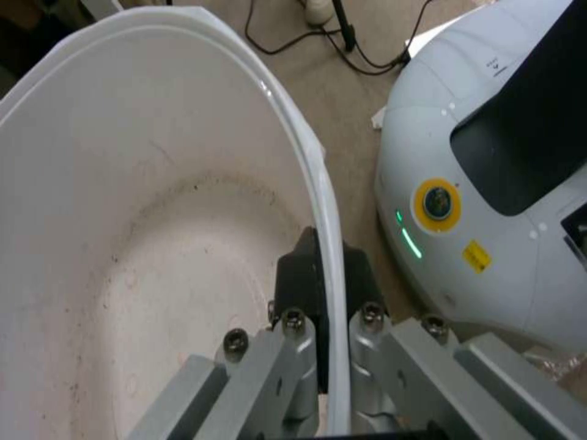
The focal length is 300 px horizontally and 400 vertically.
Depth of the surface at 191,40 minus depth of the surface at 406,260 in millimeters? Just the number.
-489

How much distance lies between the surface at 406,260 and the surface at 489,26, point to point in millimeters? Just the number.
421

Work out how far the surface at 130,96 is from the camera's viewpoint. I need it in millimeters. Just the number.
194

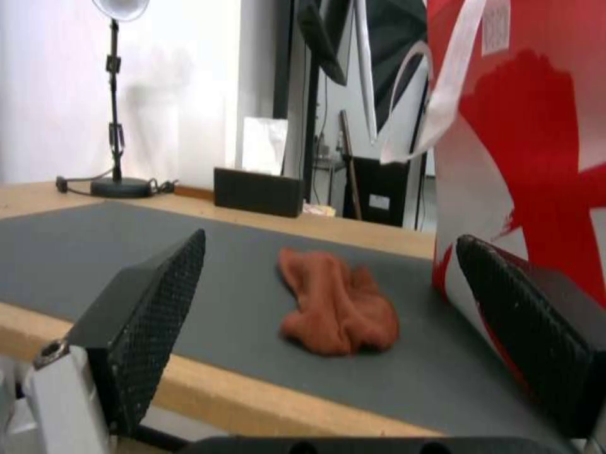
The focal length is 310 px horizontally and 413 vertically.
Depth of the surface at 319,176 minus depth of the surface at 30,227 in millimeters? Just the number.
1437

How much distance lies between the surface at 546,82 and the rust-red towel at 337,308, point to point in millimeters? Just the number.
222

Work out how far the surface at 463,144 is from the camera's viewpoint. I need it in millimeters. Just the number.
318

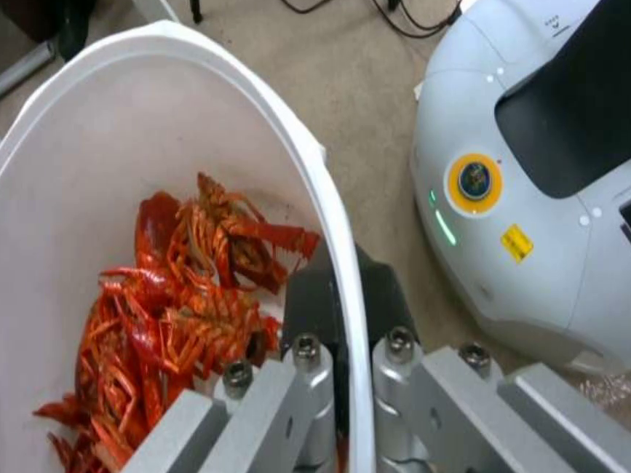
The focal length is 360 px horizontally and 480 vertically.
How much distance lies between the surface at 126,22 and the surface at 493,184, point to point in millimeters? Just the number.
1525

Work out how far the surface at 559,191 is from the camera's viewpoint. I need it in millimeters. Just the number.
550

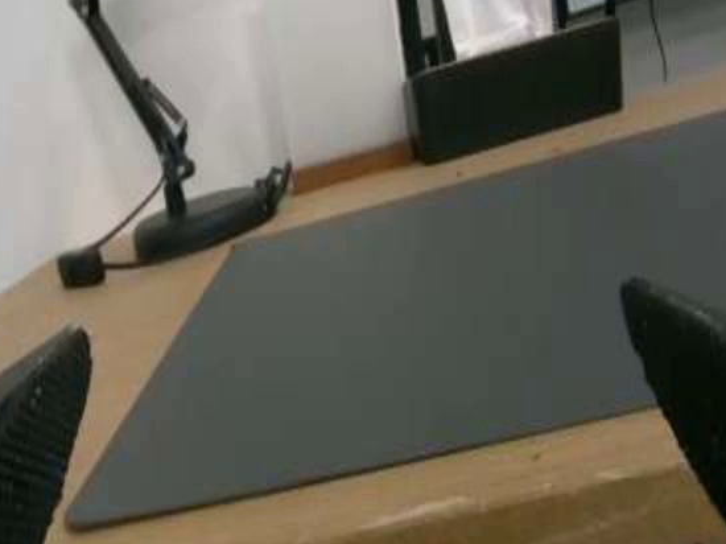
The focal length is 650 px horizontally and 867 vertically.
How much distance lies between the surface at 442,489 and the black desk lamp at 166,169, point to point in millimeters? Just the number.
561

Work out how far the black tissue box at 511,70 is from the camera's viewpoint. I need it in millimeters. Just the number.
734

